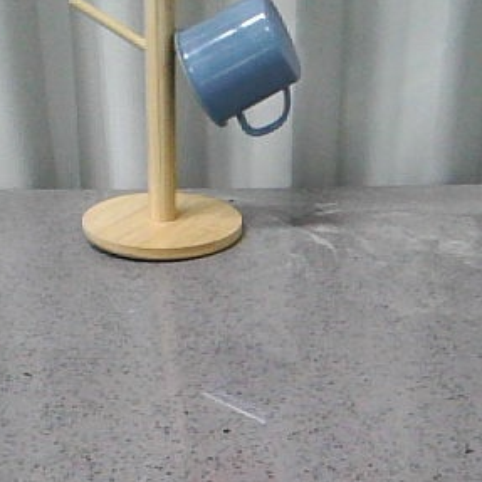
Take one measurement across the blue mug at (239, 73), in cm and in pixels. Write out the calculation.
Physical span ~ 7.4 cm
Opposite edges: (196, 95), (292, 47)
Span in the image = sqrt((292 - 196)**2 + (95 - 47)**2) = 107 px
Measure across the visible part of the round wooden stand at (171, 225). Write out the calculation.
Physical span ~ 12.4 cm
Opposite edges: (83, 225), (242, 225)
Span in the image = 242 - 83 = 159 px
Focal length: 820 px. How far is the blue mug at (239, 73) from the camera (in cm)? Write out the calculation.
Depth = focal length * physical span / span in the image = 820 * 7.4 / 107 = 56.7 cm
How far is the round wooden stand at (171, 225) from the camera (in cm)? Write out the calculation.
Depth = focal length * physical span / span in the image = 820 * 12.4 / 159 = 63.9 cm
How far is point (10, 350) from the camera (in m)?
0.488
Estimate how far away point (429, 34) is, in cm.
73.9
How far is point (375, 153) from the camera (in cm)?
79.3
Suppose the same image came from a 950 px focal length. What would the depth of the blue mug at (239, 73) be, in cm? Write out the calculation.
Depth = focal length * physical span / span in the image = 950 * 7.4 / 107 = 65.7 cm
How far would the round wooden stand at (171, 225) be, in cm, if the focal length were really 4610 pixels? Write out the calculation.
Depth = focal length * physical span / span in the image = 4610 * 12.4 / 159 = 359.5 cm
